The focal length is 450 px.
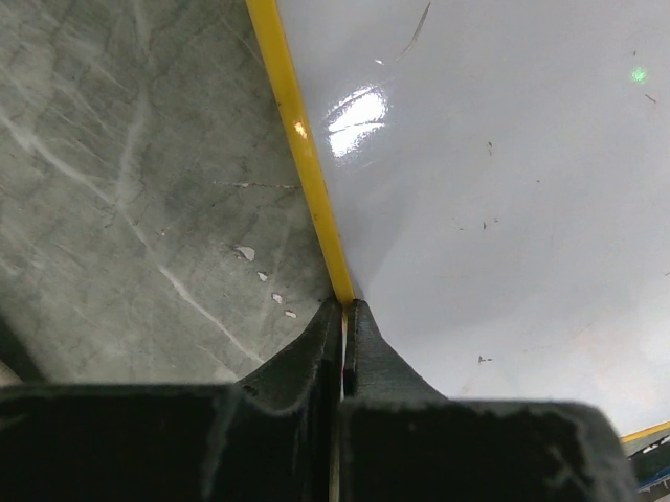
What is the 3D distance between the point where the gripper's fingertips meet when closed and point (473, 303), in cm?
4.8

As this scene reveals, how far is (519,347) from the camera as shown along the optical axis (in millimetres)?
185

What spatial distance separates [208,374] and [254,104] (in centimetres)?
9.9

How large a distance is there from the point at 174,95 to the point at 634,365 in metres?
0.24

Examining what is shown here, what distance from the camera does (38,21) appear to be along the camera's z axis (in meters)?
0.09

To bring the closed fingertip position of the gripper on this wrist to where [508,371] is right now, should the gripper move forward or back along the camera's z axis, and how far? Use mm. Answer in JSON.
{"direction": "forward", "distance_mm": 45}

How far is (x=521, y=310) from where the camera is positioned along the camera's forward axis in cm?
17.0

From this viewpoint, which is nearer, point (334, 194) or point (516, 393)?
point (334, 194)

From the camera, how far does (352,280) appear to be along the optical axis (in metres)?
0.15

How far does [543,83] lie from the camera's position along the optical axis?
0.11m

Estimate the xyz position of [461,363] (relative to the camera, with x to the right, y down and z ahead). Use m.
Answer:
(0.053, 0.047, 0.184)

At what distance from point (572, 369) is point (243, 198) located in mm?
174

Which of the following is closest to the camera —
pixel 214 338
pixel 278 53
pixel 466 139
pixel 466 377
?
pixel 278 53

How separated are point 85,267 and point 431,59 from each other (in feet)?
0.34

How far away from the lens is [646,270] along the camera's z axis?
169 mm

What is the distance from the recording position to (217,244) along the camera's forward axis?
12.8cm

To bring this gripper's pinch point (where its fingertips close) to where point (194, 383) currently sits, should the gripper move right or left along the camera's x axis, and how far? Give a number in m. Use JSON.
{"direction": "left", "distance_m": 0.054}

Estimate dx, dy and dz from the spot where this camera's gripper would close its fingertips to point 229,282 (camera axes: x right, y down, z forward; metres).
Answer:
(-0.036, -0.009, -0.011)

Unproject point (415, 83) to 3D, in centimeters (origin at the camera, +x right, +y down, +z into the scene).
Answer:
(2.0, -4.1, 10.9)

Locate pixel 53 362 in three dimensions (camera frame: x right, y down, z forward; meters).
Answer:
(-0.087, 0.034, 0.145)

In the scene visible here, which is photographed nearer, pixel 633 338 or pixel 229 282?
pixel 229 282

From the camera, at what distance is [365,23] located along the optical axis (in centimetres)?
9.9

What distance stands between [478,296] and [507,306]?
0.61 inches

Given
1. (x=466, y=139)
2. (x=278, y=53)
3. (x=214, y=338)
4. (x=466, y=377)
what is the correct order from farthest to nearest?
(x=466, y=377)
(x=214, y=338)
(x=466, y=139)
(x=278, y=53)

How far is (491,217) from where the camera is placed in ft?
0.46

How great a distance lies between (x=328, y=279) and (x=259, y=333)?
0.102 ft

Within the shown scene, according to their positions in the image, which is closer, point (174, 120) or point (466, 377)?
point (174, 120)
